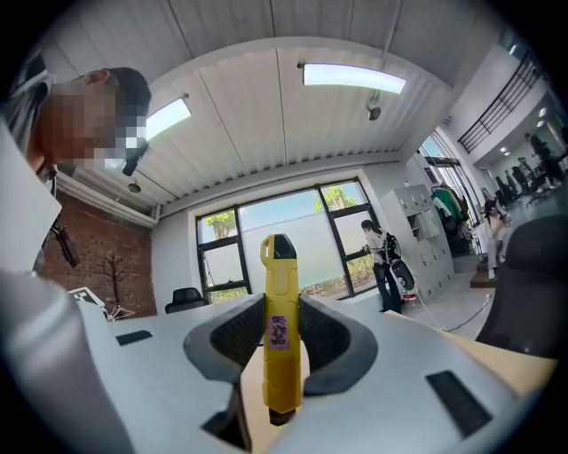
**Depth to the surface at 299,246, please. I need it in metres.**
Around 2.47m

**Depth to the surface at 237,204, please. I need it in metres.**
Around 2.74m

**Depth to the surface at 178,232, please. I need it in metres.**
Around 2.41m

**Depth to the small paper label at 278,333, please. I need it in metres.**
Around 0.09m

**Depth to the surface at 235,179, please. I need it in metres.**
Around 2.44m

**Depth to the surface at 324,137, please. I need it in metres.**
Around 1.91m

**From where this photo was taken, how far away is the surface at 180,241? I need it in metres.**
Around 2.35m

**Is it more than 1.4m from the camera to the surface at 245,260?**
Yes

